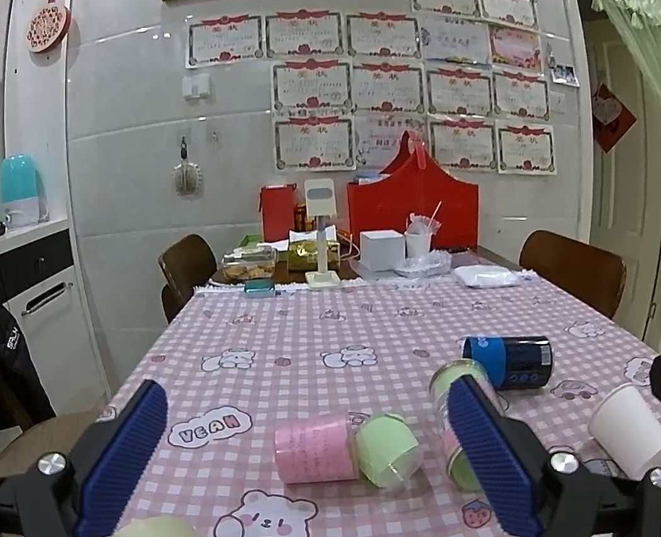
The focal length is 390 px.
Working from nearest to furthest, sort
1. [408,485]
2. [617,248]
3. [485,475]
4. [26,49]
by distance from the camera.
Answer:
[485,475]
[408,485]
[26,49]
[617,248]

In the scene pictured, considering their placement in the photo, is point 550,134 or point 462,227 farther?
point 550,134

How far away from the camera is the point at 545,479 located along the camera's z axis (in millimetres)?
68

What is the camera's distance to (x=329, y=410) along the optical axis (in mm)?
426

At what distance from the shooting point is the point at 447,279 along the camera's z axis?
0.884 metres

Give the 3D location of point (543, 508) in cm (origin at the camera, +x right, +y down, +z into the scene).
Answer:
(4.7, 5.1, 6.3)

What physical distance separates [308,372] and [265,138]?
98.7 cm

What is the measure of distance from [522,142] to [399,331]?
1115 mm

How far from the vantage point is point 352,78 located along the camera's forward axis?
4.074 feet

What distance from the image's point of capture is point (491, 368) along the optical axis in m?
0.419

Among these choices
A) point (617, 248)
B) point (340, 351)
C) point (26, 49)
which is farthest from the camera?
point (617, 248)

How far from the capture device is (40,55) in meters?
1.063

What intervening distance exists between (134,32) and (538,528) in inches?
63.82

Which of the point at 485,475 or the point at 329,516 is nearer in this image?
the point at 485,475

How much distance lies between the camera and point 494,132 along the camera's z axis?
1.314 m

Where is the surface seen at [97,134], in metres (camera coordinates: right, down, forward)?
(-0.874, -0.519, 1.220)

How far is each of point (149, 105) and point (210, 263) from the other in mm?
655

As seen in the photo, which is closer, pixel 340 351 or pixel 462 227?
pixel 340 351

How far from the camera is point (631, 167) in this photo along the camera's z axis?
1.743 m

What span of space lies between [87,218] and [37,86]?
0.621m

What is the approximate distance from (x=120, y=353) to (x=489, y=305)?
56.78 inches

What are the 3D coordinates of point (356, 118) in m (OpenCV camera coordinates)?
(0.094, -0.519, 1.281)

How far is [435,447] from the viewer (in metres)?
0.355
